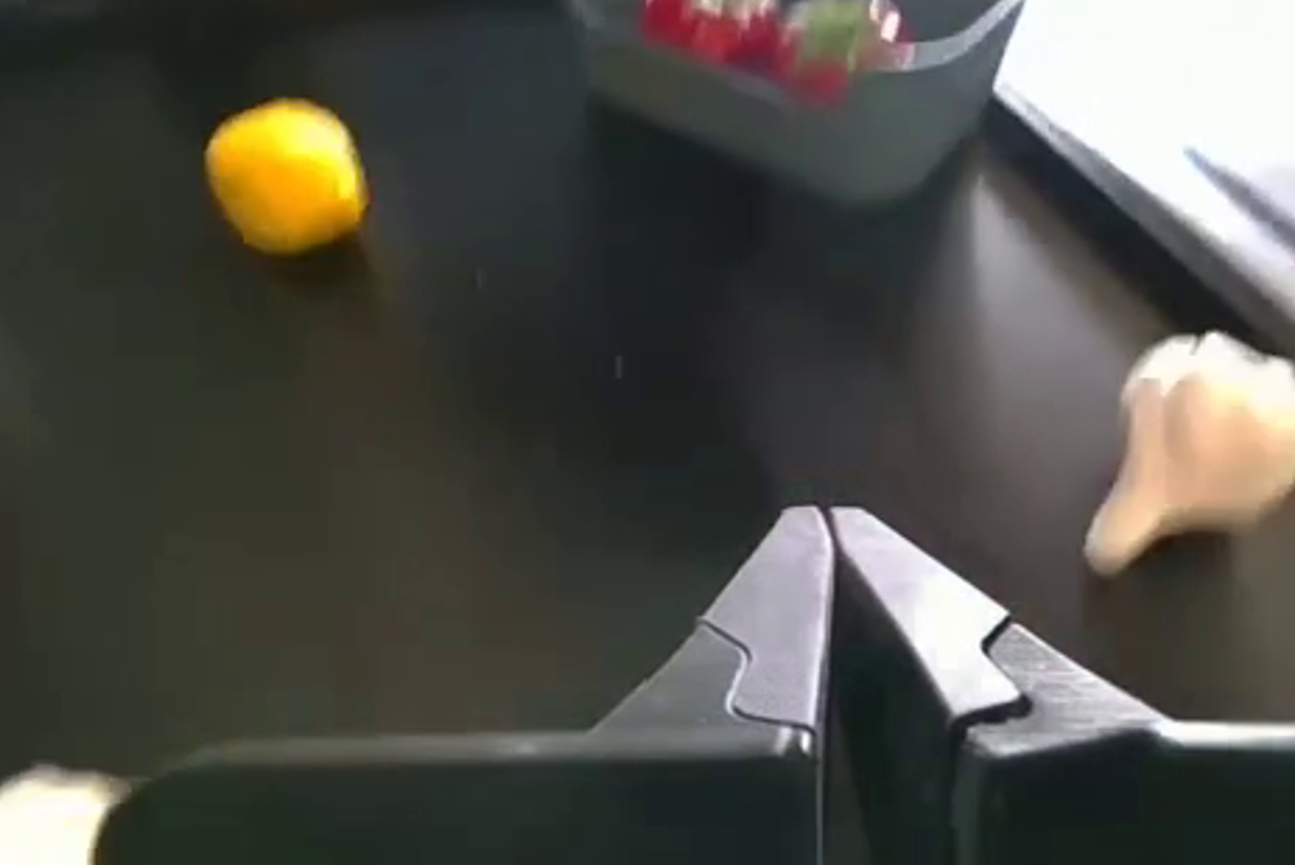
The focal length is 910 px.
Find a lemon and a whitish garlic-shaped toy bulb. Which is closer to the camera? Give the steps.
Lemon: at (283, 169), depth ≈ 34.2 cm
Whitish garlic-shaped toy bulb: at (1218, 401), depth ≈ 26.9 cm
Depths: 26.9 < 34.2
Closer to the camera: whitish garlic-shaped toy bulb
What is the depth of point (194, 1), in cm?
48.4
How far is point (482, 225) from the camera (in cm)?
39.0
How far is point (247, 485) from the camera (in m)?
0.295
